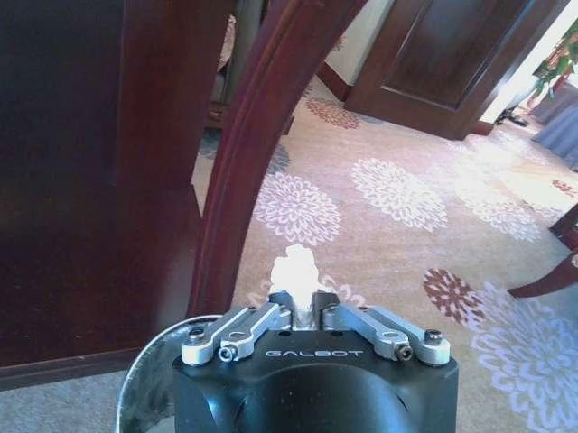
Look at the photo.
1. Is the surface at <88, 112> at a shallower depth than the surface at <558, 283>?
yes
2. What's the distance to the surface at <433, 23> from the camera position?
Around 5.6 ft.
3. For this photo, is the surface at <557, 47> or the surface at <511, 42> closer to the camera?
The surface at <511, 42>.
4. need distance the surface at <433, 23> to the surface at <176, 239>
Straight line: 5.4 ft.
5. Which has more distance from the camera: the surface at <176, 239> or the surface at <477, 105>?
Probably the surface at <477, 105>.
6. Measure how far the surface at <88, 112> and the surface at <557, 47> are from each other.
roughly 10.6 ft
